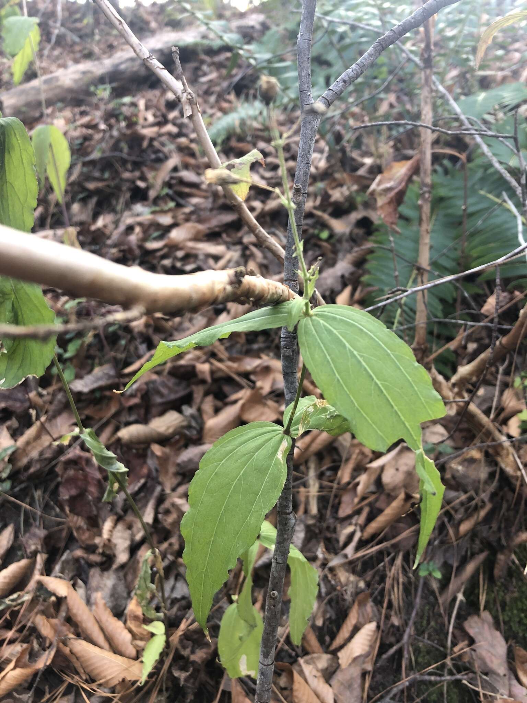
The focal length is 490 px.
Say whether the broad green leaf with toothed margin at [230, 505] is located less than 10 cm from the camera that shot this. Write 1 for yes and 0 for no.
0
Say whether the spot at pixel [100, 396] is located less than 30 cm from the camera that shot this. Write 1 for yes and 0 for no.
0
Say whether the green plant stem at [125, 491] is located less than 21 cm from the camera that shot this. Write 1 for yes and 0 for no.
0
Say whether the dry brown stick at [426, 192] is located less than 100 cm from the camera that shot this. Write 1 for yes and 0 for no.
1
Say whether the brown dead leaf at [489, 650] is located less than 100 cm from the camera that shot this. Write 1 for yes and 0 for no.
1
